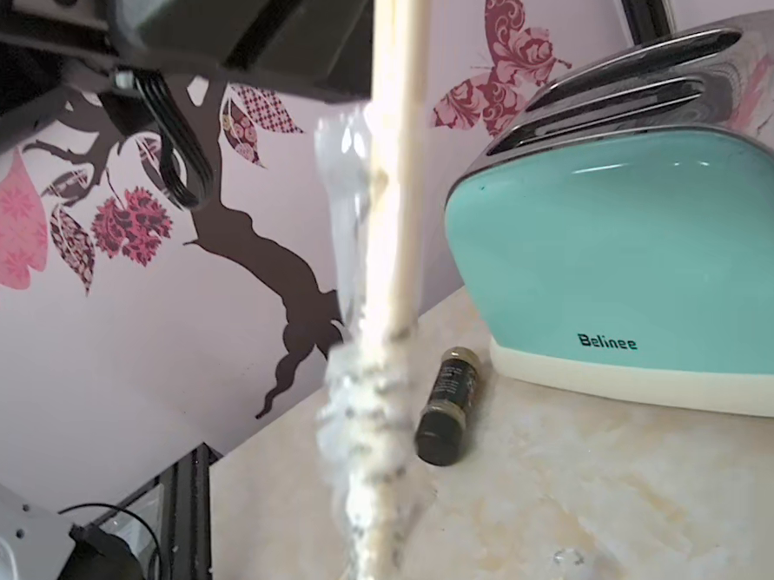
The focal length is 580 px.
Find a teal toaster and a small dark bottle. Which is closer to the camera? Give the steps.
Teal toaster: pixel (662, 254), depth ~ 35.4 cm
Small dark bottle: pixel (445, 406), depth ~ 51.1 cm
Depths: 35.4 < 51.1
Closer to the camera: teal toaster
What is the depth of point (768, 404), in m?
0.361
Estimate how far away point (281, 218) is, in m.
0.701
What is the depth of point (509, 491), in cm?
45.4
